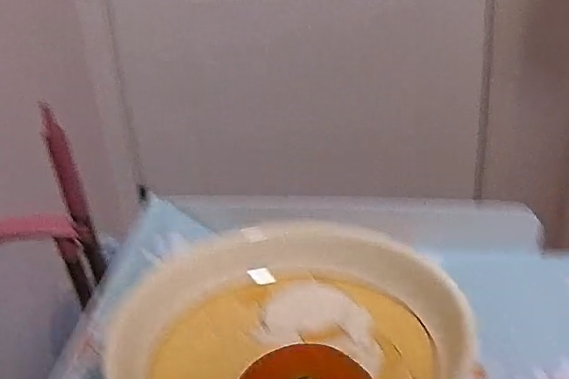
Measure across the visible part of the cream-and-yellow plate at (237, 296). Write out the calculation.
Physical size ≈ 20.1 cm
Opposite edges: (107, 334), (472, 319)
Size in pixels = √((472 − 107)² + (334 − 319)²) = 365 px
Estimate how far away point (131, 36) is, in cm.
126.3
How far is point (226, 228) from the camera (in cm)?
45.6
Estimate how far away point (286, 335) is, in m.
0.386
